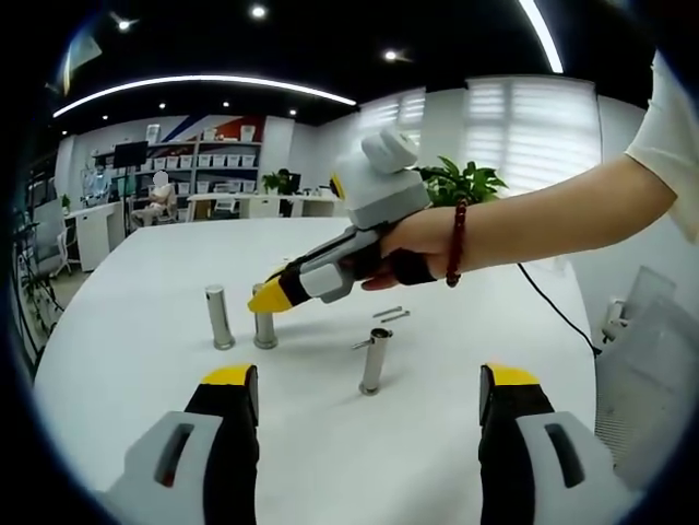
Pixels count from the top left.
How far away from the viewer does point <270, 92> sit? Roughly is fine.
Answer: Close to 12 ft.
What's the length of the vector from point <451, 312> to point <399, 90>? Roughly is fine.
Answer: Close to 13 ft.
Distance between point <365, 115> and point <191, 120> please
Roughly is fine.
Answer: About 13 ft.
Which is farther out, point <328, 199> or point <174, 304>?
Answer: It's point <328, 199>.
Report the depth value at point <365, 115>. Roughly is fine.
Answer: Approximately 12 ft.
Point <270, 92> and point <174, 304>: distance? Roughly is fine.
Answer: It's about 18 ft.
